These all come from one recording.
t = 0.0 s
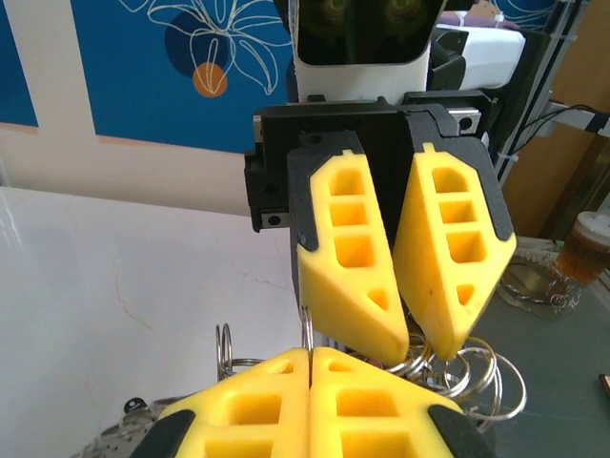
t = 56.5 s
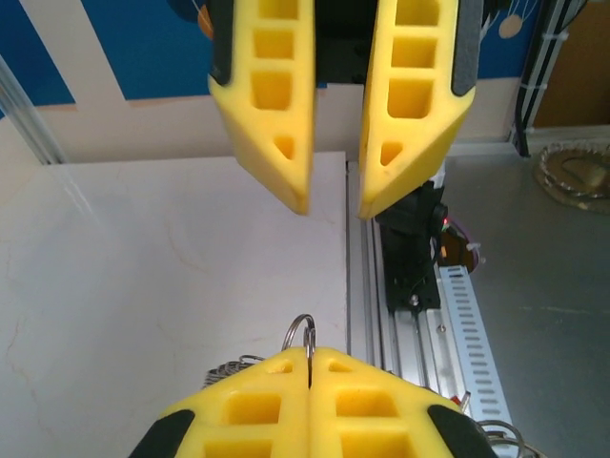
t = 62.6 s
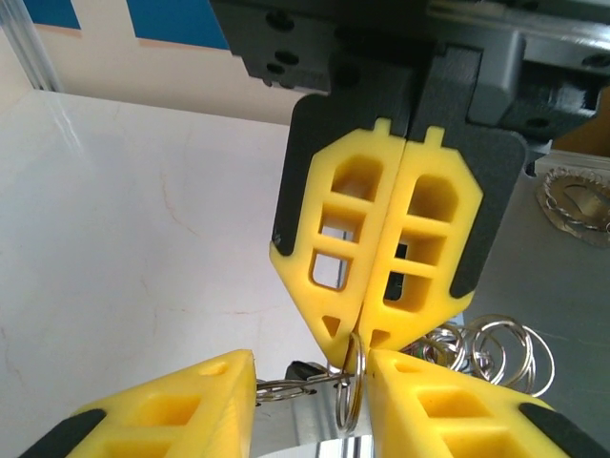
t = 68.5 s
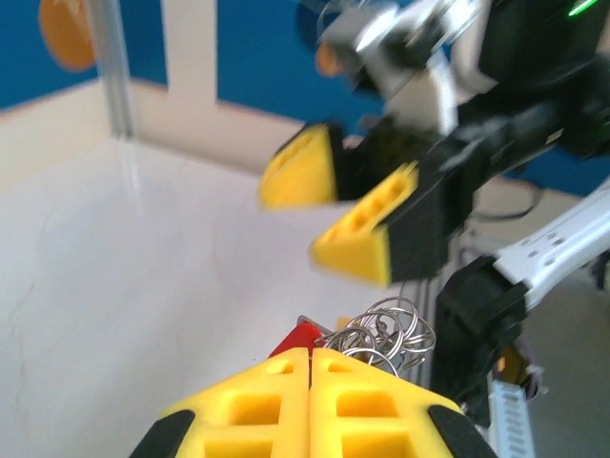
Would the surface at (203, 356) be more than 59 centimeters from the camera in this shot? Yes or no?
no
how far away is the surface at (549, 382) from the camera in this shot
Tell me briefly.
Around 49.4 centimeters.
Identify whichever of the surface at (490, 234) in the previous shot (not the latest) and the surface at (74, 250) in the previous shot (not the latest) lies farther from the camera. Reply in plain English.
The surface at (74, 250) in the previous shot (not the latest), I'd say.
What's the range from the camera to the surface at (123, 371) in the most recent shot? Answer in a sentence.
That's 43.1 centimeters.
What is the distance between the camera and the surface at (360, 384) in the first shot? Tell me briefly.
Depth: 7.2 centimeters.
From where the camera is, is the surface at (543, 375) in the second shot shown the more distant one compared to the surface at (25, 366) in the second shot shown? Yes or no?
no
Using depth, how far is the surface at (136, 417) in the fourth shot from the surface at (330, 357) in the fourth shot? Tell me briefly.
39.8 centimeters or so.
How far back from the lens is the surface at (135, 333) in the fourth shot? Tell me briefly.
Somewhere near 47.2 centimeters.
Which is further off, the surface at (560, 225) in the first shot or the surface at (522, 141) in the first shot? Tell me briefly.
The surface at (560, 225) in the first shot, I'd say.
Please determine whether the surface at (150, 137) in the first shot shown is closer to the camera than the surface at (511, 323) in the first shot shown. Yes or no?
no
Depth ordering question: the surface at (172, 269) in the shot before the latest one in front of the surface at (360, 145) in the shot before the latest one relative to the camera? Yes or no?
no
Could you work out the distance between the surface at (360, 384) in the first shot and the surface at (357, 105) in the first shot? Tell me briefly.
Approximately 10.1 centimeters.
